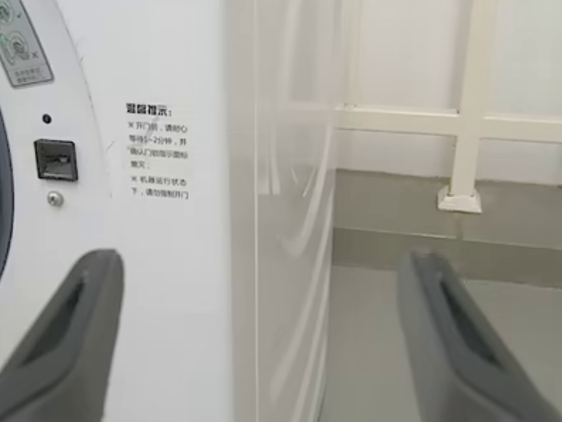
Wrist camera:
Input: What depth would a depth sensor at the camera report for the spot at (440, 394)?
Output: Approximately 89 millimeters
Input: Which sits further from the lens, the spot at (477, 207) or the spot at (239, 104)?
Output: The spot at (477, 207)
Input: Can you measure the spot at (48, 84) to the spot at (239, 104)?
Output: Approximately 99 millimeters
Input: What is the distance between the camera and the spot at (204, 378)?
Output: Approximately 378 millimeters
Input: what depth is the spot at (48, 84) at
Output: Approximately 344 millimeters
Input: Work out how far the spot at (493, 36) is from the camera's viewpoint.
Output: Approximately 1188 millimeters
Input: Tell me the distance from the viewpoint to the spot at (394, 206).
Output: Approximately 1328 millimeters
